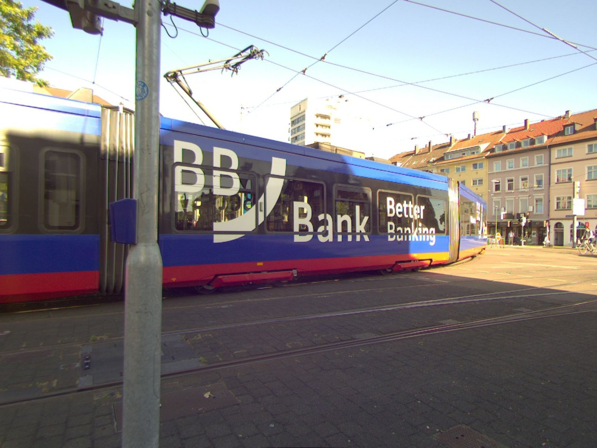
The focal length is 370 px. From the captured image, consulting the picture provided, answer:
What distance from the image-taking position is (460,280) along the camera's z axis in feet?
32.3

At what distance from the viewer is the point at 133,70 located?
5.18 feet

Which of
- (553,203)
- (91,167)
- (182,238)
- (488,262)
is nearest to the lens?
(182,238)

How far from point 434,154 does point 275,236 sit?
7360cm

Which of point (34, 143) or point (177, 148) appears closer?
point (34, 143)

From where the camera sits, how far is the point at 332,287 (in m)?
8.47

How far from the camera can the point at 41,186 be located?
18.2ft

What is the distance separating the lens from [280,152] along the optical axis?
8367 mm

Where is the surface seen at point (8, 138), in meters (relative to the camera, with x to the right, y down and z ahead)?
(-4.26, -1.21, 5.47)

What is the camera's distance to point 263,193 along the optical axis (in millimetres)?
8095

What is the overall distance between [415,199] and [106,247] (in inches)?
362

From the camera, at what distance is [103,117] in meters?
6.18

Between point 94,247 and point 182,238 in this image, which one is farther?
point 182,238

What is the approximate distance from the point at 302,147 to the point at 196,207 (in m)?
3.07

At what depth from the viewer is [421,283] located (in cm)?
907

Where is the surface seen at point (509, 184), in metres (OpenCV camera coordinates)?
(35.49, -6.29, 61.21)

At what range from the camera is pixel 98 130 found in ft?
19.8

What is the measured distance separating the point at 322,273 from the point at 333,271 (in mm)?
522

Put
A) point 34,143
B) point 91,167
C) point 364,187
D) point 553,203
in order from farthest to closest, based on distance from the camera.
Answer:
point 553,203 > point 364,187 > point 91,167 > point 34,143

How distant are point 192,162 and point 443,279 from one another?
276 inches

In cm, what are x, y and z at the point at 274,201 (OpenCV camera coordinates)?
(-54, -49, 821)

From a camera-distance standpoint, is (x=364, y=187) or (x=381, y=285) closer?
(x=381, y=285)

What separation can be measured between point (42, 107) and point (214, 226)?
3263 millimetres
